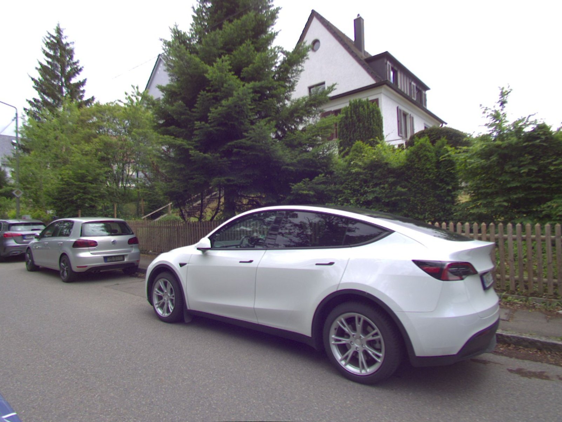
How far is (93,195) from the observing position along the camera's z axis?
16875 millimetres

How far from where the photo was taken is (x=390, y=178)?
326 inches

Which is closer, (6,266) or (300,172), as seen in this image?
(300,172)

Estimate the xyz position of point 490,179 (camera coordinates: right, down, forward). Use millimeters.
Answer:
(3941, -575, 6870)

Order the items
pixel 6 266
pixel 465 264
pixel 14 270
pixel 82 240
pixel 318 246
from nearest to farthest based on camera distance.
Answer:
pixel 465 264
pixel 318 246
pixel 82 240
pixel 14 270
pixel 6 266

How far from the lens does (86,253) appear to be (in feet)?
25.1

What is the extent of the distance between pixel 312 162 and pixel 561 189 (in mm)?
5049

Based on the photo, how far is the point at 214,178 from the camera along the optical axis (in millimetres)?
8995

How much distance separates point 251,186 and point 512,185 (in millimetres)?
5475

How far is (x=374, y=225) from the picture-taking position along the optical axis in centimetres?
343

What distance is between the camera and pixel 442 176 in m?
7.74

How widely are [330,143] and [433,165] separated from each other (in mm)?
2878

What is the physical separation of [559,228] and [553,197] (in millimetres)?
695

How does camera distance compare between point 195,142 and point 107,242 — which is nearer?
point 107,242

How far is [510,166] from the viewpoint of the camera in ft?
22.0

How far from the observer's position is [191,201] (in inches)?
431

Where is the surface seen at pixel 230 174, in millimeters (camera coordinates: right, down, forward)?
(-1285, -893, 8861)

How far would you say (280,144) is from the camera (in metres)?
9.51

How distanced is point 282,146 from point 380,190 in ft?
8.74

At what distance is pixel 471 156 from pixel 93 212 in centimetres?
1616

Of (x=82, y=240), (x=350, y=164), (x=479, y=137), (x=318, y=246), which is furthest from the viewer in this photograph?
(x=350, y=164)

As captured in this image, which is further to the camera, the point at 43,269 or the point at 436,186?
the point at 43,269

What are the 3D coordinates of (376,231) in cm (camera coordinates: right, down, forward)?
(86, 18, 325)
